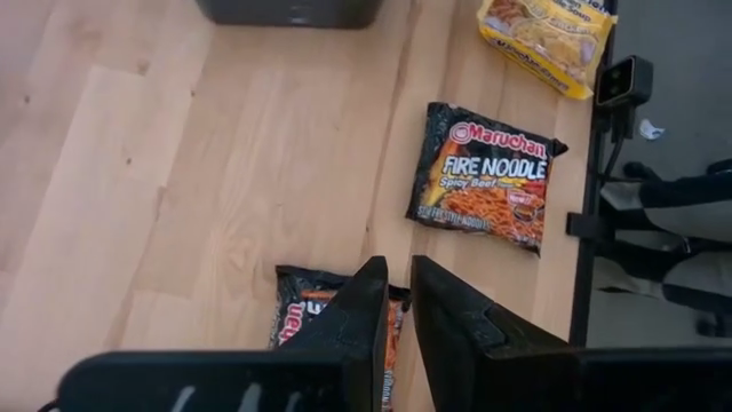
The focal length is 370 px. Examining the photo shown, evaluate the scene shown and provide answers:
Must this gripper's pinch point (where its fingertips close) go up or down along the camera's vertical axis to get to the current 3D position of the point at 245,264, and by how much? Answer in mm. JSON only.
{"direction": "down", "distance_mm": 31}

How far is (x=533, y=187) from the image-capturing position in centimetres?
36.1

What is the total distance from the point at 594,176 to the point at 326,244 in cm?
30.6

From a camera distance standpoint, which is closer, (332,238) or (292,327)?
(292,327)

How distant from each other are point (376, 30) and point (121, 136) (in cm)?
27.0

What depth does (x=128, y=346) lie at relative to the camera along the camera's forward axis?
1.026 ft

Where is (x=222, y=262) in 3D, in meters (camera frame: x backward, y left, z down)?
(-0.334, 0.132, 0.048)

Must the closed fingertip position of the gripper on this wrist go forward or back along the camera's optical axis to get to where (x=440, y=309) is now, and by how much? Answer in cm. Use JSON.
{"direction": "back", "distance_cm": 3.3}

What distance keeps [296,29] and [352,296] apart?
0.37 metres

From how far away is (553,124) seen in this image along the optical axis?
41.1 cm

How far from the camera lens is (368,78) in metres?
0.38

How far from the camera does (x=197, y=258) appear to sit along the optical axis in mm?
331

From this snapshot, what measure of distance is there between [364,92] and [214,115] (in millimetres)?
148

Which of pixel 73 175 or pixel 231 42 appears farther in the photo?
pixel 231 42

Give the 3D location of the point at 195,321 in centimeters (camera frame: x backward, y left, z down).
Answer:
(-32.4, 15.3, 9.8)

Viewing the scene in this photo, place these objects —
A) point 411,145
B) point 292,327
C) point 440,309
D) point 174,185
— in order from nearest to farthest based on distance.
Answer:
point 440,309
point 292,327
point 174,185
point 411,145

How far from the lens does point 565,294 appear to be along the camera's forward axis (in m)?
0.39

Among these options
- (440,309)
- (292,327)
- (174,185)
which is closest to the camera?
(440,309)

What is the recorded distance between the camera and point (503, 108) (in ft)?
1.32

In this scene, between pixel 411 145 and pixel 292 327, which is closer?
pixel 292 327

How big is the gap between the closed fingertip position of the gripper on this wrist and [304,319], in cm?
22.2

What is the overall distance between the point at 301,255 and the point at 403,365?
0.14 m

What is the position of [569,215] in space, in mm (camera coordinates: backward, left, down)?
(-396, -215, 6)

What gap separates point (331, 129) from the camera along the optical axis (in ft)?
1.21

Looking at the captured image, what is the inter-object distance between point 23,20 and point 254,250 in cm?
29.4

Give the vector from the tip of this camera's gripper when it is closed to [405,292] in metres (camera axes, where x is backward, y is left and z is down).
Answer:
(-0.227, -0.023, 0.056)

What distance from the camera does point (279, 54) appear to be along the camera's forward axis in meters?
0.37
